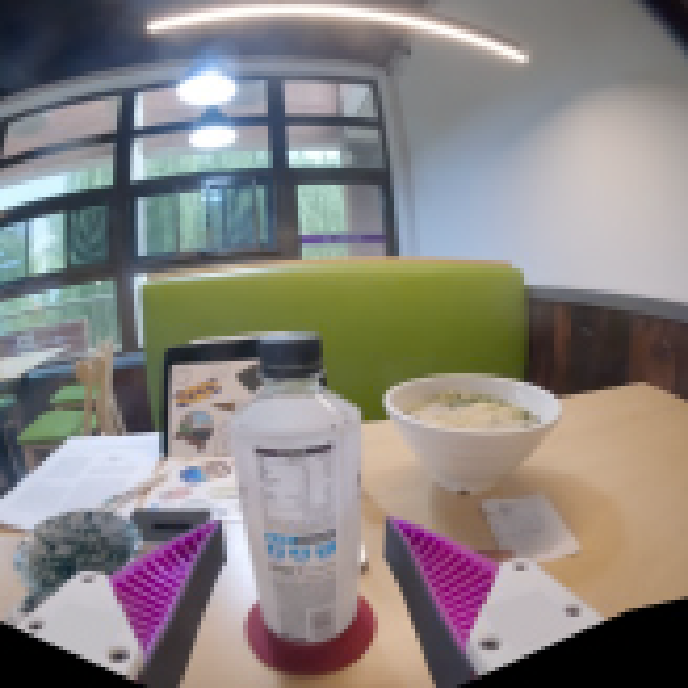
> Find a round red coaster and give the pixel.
(308, 656)
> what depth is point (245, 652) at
6.5 inches.
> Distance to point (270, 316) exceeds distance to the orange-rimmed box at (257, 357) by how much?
No orange-rimmed box in view.
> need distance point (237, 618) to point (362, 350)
37.8 inches.
